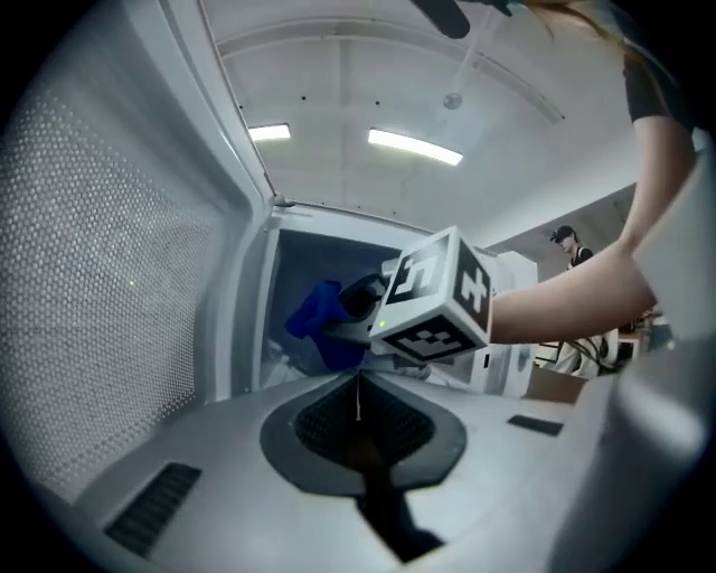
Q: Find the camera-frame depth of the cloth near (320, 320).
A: 20.3 cm.
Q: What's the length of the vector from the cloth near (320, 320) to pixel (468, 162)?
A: 398.2 cm.
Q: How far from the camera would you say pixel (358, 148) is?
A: 271.2 cm.
